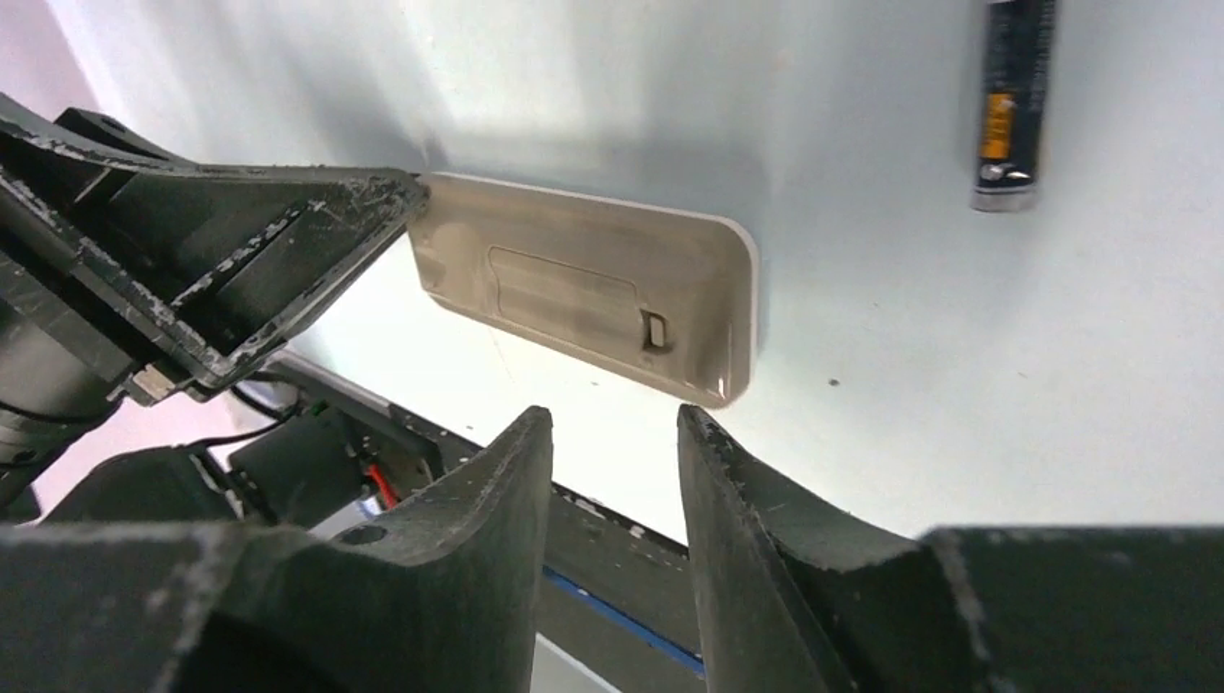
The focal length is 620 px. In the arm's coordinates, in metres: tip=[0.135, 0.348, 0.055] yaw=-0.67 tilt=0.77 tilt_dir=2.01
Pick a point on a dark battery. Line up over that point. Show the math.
Dark battery: at (1018, 137)
Spot straight below the gripper: (668, 381)
Gap right in the image ≈ 0.059 m
Gap up in the image ≈ 0.070 m
Image right, in the arm's axes = (cos(yaw), sin(yaw)) = (cos(-0.67), sin(-0.67)) = (0.784, -0.621)
Image up, in the arm's axes = (-sin(yaw), cos(yaw)) = (0.621, 0.784)
Move = gap right · image right + gap up · image up = 0.059 · (0.784, -0.621) + 0.070 · (0.621, 0.784) = (0.090, 0.018) m
Target = tip + move = (0.135, 0.348) + (0.090, 0.018) = (0.225, 0.366) m
Distance to move = √(0.090² + 0.018²) = 0.092 m
Lined up to begin with (within 0.02 m)? 0.092 ≥ 0.02, so no
